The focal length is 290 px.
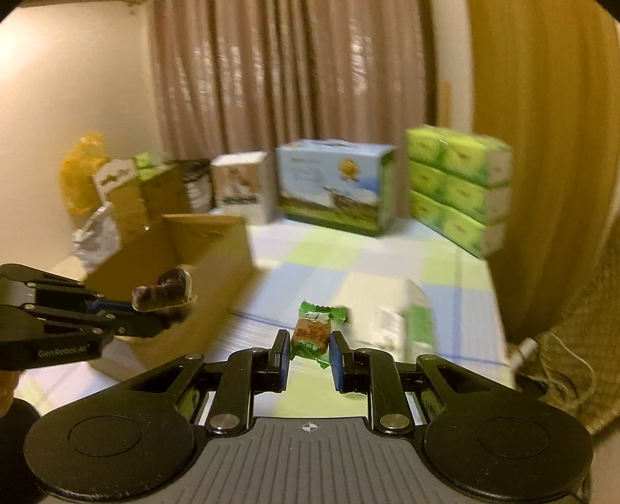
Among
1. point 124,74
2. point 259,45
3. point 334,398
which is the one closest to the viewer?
point 334,398

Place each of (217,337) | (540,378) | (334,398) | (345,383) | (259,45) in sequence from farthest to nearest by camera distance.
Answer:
(259,45)
(540,378)
(217,337)
(334,398)
(345,383)

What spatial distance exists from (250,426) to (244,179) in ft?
2.413

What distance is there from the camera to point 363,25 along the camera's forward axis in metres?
1.064

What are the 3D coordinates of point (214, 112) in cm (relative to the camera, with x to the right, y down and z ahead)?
(-58.6, -97.1, 154.9)

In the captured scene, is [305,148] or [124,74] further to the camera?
[124,74]

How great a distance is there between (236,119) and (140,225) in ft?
2.841

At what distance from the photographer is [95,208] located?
1329 millimetres

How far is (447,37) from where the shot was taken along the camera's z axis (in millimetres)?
695

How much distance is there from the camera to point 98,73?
1.203 meters

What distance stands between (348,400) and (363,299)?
20.6cm

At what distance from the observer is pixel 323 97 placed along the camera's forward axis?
4.485 ft

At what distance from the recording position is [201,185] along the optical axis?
5.436 feet

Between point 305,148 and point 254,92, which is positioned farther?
point 254,92

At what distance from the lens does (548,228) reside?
0.614 meters

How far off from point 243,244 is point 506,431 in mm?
527

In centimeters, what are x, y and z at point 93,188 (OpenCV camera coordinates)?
(-122.0, -45.2, 126.2)

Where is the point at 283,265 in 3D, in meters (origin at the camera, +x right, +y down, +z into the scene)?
(-0.056, -0.007, 0.623)

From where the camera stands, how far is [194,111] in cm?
165.9

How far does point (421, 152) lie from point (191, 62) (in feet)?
5.600

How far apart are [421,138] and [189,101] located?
170.7cm

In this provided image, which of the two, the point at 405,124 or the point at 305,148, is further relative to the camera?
the point at 405,124

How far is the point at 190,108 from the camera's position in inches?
65.54
